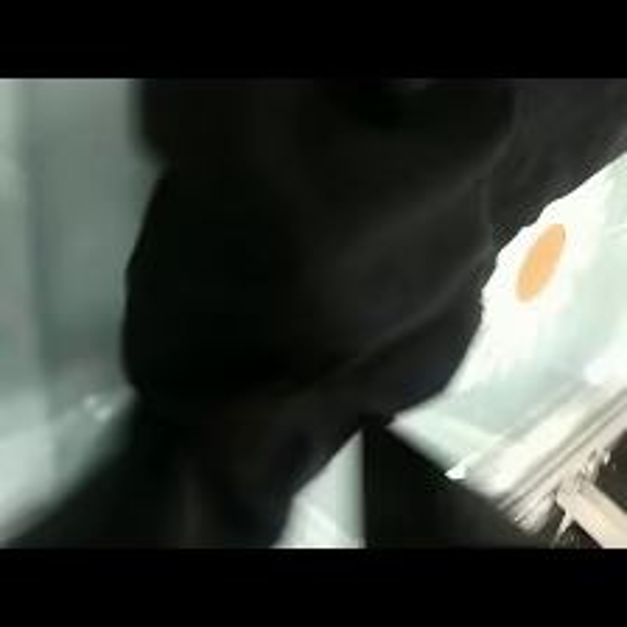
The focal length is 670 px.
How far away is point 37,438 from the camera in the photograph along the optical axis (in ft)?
0.515

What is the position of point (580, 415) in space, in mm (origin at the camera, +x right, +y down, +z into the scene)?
(201, 64, 468)

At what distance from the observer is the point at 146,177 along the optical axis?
0.147 meters

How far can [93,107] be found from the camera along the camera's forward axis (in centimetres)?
13.2

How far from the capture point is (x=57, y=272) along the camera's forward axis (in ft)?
0.468

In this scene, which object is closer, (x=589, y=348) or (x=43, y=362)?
(x=43, y=362)

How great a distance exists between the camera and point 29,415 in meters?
0.153

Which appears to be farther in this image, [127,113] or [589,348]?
[589,348]

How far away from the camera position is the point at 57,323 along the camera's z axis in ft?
0.485

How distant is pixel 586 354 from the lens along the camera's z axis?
0.418 metres

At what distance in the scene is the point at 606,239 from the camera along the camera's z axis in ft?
1.162

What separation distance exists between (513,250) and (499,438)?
0.134 m

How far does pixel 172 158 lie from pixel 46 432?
0.231 feet

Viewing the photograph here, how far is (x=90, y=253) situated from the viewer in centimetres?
14.6

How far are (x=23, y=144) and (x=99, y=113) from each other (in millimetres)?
16

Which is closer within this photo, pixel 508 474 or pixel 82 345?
pixel 82 345

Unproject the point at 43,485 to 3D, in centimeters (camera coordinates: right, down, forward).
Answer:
(-6.1, 3.9, 16.4)

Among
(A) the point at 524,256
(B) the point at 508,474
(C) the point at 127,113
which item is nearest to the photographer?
(C) the point at 127,113

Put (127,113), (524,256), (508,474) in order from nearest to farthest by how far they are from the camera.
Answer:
(127,113), (524,256), (508,474)

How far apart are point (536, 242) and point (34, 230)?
0.227 m

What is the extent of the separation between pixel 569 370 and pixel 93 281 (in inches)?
13.29

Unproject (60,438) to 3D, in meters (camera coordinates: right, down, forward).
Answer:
(-0.056, 0.027, 0.162)
